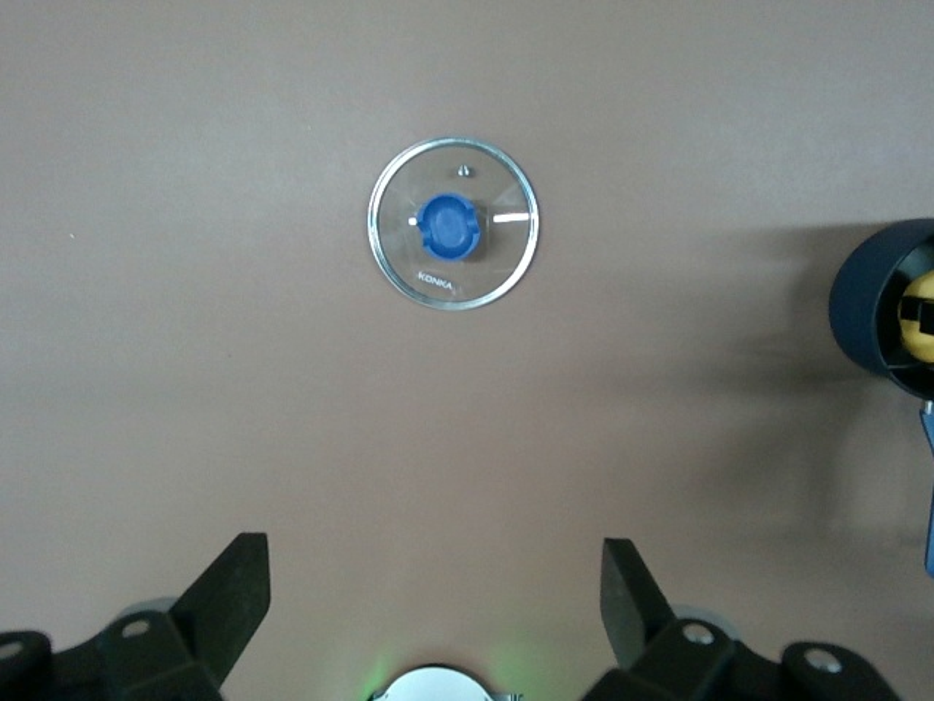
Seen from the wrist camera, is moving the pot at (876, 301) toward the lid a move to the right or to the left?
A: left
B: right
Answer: A
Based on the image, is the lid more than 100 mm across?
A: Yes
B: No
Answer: A
